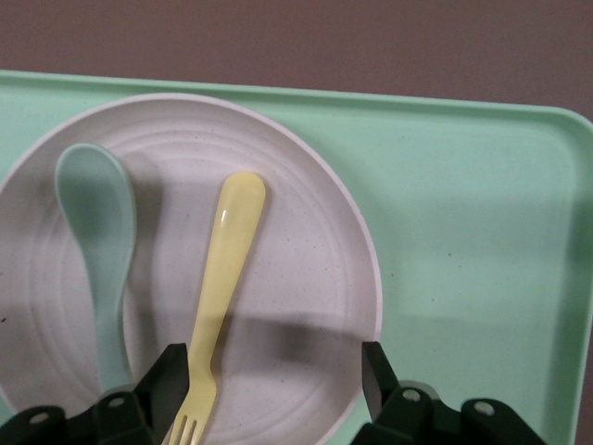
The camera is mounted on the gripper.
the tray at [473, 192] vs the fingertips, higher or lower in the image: higher
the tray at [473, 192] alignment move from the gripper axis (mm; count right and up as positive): (103, 73)
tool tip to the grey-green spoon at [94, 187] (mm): 117
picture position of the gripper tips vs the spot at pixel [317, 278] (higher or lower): lower
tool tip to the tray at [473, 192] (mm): 130
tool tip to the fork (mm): 76
